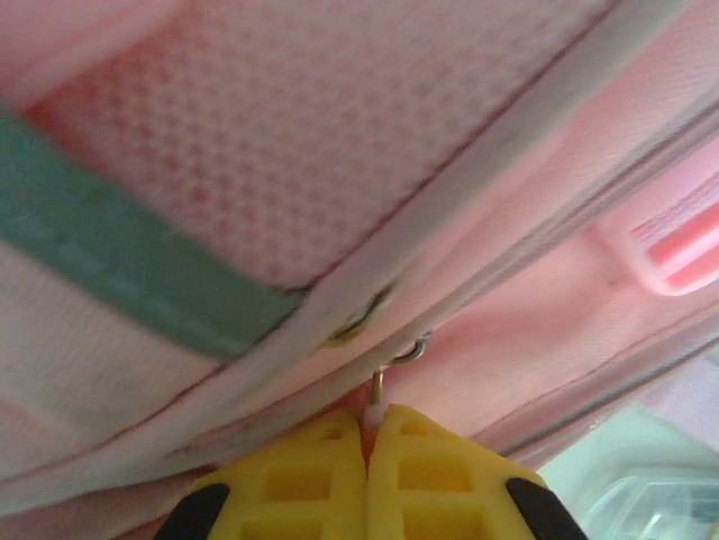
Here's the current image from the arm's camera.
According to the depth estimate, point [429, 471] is 0.072 m from the camera.
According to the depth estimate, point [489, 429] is 0.115 m from the camera.
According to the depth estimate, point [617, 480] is 0.163 m from the camera.
